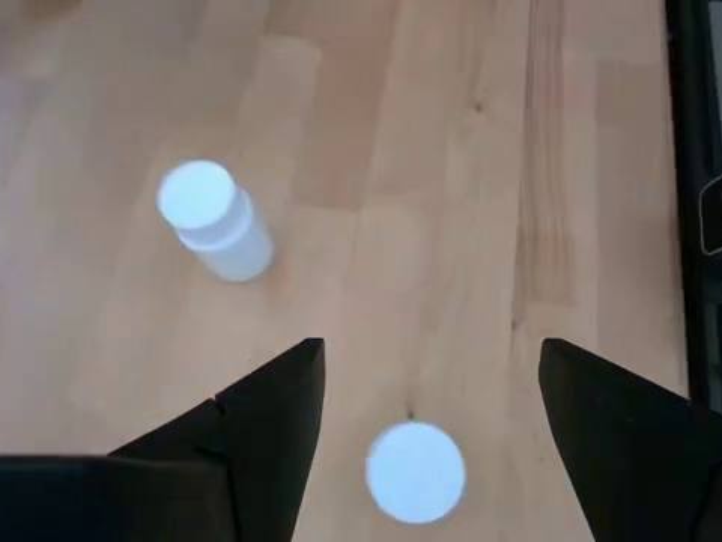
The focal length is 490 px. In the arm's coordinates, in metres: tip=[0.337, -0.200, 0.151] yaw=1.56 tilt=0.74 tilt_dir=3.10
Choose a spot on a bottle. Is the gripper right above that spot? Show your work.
Bottle: pixel (415, 473)
Spot straight below the gripper: (391, 427)
Offset right in the image ≈ 0.005 m
Offset up in the image ≈ -0.023 m
Image right, in the arm's axes = (cos(yaw), sin(yaw)) = (cos(1.56), sin(1.56)) = (0.011, 1.000)
Image up, in the arm's axes = (-sin(yaw), cos(yaw)) = (-1.000, 0.011)
Move = offset right · image right + offset up · image up = 0.005 · (0.011, 1.000) + (-0.023) · (-1.000, 0.011) = (0.023, 0.005) m
Target = tip + move = (0.337, -0.200) + (0.023, 0.005) = (0.360, -0.195) m
Distance to move = √(0.023² + 0.005²) = 0.024 m
Lined up (within 0.02 m)? 0.024 ≥ 0.02, so no
